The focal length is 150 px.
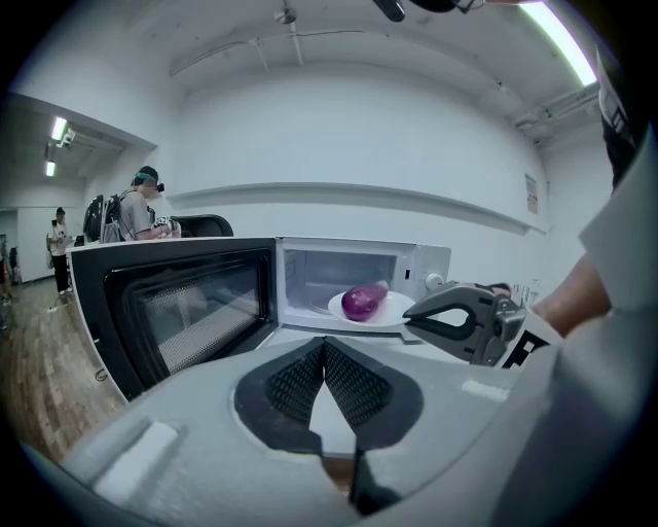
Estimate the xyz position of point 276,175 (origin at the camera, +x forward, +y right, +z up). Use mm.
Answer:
(1294, -463, 793)

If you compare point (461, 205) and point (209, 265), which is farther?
point (461, 205)

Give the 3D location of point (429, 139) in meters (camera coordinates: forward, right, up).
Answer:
(1.139, 1.022, 1.211)

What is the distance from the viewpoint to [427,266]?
31.8cm

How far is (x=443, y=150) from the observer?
1146 millimetres

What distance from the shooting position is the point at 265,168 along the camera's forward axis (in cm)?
128.6

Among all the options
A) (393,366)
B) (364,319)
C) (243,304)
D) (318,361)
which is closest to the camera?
(393,366)

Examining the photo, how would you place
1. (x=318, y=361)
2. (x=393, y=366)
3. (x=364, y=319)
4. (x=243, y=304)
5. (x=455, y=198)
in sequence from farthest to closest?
(x=455, y=198) → (x=243, y=304) → (x=364, y=319) → (x=318, y=361) → (x=393, y=366)

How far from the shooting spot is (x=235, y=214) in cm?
149.5

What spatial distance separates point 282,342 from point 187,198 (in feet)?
7.206

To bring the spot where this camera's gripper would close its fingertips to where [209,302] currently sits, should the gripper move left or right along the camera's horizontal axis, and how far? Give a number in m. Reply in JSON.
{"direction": "left", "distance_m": 0.194}

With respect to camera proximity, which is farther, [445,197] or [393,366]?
[445,197]

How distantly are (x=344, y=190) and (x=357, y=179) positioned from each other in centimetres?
17.2

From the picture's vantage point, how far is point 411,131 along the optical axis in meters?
1.139

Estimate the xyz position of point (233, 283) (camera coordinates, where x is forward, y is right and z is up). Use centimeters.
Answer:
(26.1, -17.0, -4.1)

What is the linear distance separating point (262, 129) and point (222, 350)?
1.838 metres

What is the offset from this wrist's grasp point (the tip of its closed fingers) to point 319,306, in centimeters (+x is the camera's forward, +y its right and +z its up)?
(35.0, -2.9, -8.3)

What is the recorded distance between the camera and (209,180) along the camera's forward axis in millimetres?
1333

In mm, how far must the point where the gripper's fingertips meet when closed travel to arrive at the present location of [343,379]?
36

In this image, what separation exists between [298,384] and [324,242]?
0.317 meters

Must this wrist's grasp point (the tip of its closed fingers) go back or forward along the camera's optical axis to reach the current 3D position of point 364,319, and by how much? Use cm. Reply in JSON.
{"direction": "forward", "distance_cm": 8.0}

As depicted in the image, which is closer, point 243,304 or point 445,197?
point 243,304

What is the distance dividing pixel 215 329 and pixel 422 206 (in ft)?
5.737

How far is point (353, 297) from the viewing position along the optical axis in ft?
0.629

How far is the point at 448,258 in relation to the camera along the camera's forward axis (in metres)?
0.306

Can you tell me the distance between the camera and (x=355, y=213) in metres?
1.423

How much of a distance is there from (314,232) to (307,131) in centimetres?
97.9
